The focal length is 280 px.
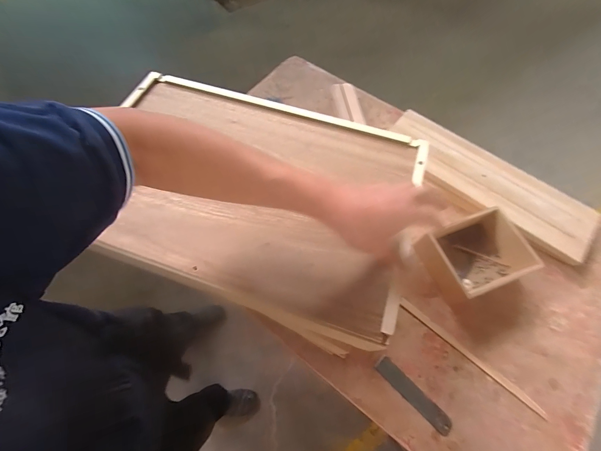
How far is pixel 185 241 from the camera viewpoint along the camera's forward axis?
0.418 meters

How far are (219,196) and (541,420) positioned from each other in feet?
2.536

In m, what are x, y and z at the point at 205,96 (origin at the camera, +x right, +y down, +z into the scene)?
(-0.191, -0.261, 0.558)

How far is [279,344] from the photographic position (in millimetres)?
1166

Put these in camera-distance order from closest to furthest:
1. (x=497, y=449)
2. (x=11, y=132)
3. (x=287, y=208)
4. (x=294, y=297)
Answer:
(x=11, y=132), (x=287, y=208), (x=294, y=297), (x=497, y=449)

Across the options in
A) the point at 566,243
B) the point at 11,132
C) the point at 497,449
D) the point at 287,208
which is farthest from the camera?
the point at 566,243

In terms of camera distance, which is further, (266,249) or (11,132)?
(266,249)

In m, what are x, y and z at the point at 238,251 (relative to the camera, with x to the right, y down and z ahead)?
(-0.092, 0.039, 0.411)

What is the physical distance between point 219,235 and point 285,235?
10.1 cm

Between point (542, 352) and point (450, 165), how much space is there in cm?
49.9

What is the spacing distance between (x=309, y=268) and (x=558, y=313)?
0.676 m

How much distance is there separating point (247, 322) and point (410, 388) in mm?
759

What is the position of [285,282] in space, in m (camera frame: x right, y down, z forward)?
(-0.022, 0.081, 0.392)

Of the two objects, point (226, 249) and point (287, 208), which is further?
point (226, 249)

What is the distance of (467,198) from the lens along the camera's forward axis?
75.0 centimetres

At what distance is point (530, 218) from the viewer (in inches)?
28.83

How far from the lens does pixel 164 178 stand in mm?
303

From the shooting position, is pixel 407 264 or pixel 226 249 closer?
pixel 226 249

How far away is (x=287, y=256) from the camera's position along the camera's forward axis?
40.9 centimetres

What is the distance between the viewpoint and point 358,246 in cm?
32.3

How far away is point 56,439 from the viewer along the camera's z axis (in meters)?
0.248

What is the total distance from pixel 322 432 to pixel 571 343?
3.472 ft

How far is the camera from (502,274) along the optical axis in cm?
69.0
